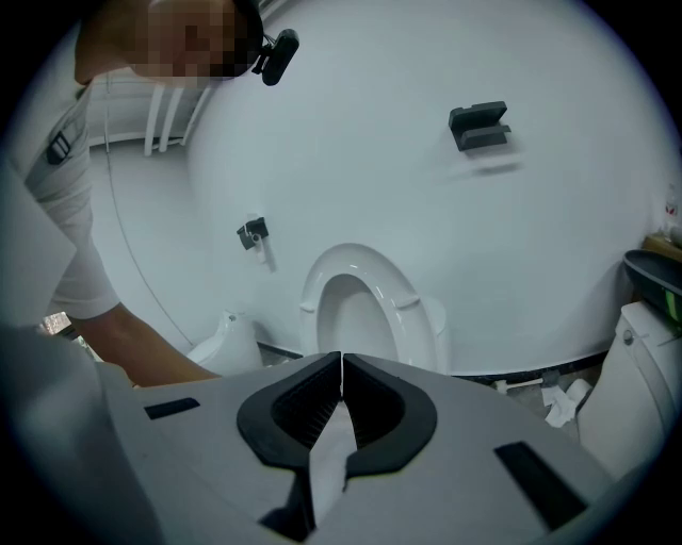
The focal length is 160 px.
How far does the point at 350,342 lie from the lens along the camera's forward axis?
1.299 feet

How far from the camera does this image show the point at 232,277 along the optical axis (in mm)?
1281

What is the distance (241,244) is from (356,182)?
926 mm

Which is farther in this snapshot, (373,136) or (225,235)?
(225,235)

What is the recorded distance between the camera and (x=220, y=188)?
95.0 cm

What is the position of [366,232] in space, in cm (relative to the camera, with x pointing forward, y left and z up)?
(60.0, -8.1, 16.2)

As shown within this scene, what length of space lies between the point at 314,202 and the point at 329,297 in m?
0.457

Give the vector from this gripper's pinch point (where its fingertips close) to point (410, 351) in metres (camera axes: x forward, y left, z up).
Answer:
(0.206, -0.148, -0.112)

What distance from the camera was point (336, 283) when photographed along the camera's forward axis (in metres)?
0.374

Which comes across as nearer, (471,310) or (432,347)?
(432,347)

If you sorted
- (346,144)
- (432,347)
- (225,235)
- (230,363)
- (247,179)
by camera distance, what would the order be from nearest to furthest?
(432,347) → (346,144) → (247,179) → (230,363) → (225,235)

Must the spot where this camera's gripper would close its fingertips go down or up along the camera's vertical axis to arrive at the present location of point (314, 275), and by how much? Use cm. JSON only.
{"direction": "up", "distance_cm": 5.2}

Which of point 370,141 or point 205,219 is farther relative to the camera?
point 205,219

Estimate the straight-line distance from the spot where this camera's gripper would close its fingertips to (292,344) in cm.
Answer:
125.5

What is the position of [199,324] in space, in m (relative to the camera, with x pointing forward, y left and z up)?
(1.182, 1.371, -0.467)

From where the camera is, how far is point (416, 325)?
0.298 meters

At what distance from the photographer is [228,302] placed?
1.554 m

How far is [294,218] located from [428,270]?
632 mm

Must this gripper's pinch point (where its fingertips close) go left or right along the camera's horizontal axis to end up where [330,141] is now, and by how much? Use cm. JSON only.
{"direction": "left", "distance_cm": 4.7}

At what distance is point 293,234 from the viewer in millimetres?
772

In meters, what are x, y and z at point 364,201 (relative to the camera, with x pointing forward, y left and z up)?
(0.557, -0.074, 0.269)

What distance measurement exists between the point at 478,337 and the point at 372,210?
66.8cm

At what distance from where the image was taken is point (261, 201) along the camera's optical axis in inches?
31.35

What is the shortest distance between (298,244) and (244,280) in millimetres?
737

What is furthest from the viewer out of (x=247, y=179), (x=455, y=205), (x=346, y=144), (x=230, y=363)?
(x=230, y=363)

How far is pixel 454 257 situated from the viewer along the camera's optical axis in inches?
19.00

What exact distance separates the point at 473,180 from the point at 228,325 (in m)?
1.484
